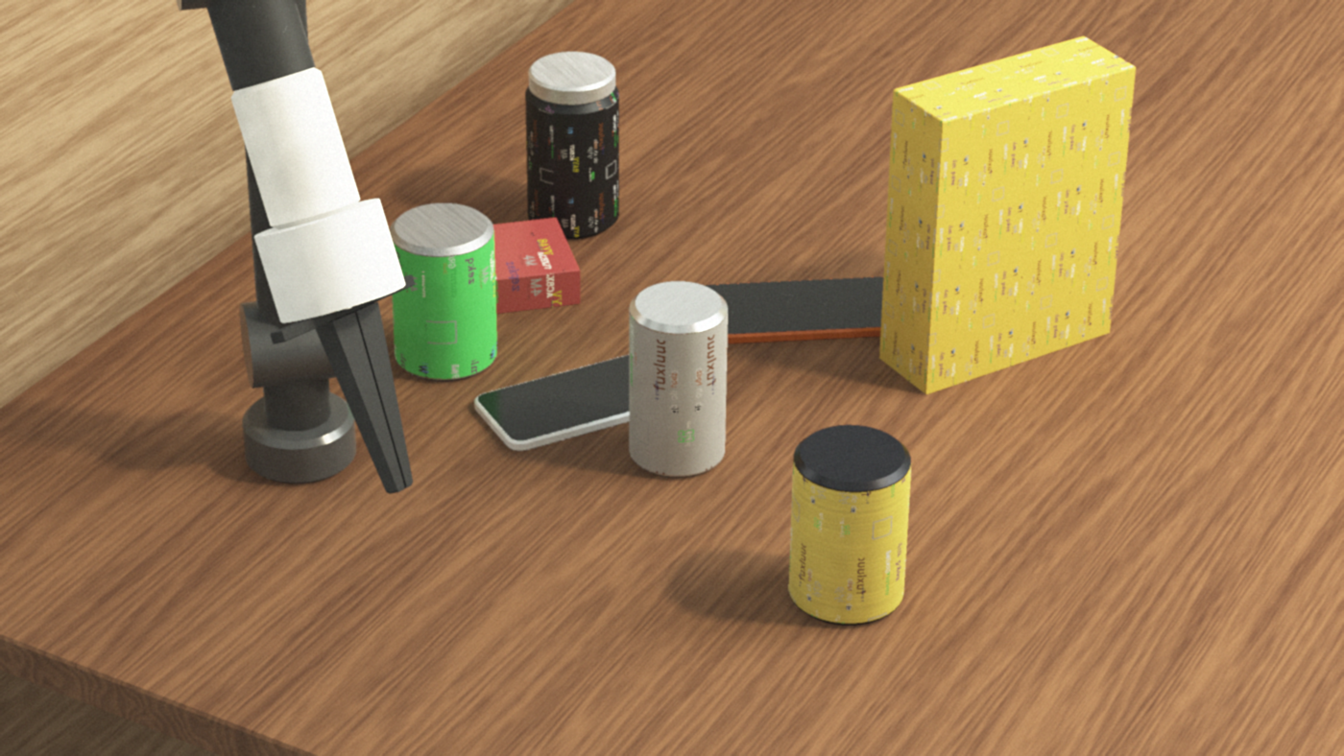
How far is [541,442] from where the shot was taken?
2.097 metres

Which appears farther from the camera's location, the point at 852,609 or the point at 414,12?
the point at 414,12

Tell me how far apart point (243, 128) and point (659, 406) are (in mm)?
534

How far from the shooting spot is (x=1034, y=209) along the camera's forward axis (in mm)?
2132

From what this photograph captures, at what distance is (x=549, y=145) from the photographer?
2.305 meters

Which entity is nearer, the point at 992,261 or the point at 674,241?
the point at 992,261

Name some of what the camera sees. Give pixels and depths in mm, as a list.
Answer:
- can [444, 292]: 2128 mm

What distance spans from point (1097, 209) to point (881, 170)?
0.319 meters

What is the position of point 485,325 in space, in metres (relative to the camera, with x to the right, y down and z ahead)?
(-0.133, -0.037, 2.161)

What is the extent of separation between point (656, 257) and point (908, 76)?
0.385 m

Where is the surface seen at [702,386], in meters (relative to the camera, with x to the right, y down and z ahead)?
(0.020, 0.005, 2.029)

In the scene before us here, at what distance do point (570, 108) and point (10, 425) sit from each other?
1.591 feet

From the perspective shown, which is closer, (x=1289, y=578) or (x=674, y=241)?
(x=1289, y=578)

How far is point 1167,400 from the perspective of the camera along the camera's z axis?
2.157 metres

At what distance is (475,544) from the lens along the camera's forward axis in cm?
199.9

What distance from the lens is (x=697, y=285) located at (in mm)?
2048

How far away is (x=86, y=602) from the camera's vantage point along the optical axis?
6.367 ft

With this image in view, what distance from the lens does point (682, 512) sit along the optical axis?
2.032 meters
